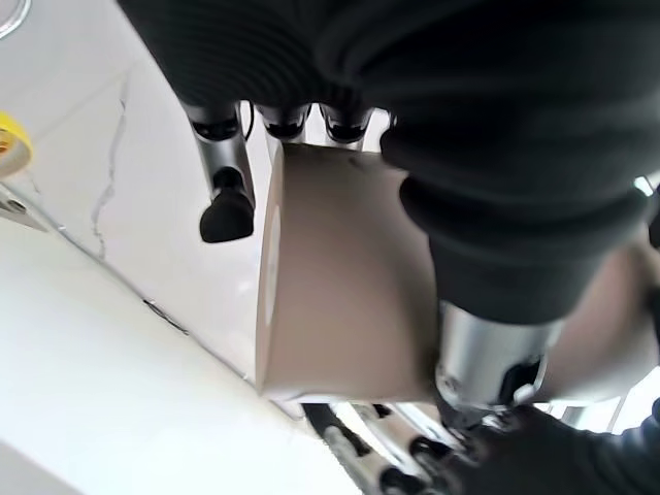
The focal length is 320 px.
[INFO] camera-to-surface at (166,155) distance: 0.666 m
[INFO] depth of the surface at (169,70): 0.071 m
[INFO] nearer item, the surface at (356,380) vs the surface at (250,27): the surface at (250,27)
[INFO] nearer to lens (the surface at (265,353) / the surface at (161,151)): the surface at (265,353)
[INFO] distance between the surface at (250,27) and the surface at (265,353): 0.076 m
[INFO] the surface at (413,276) distance from lens: 0.091 m
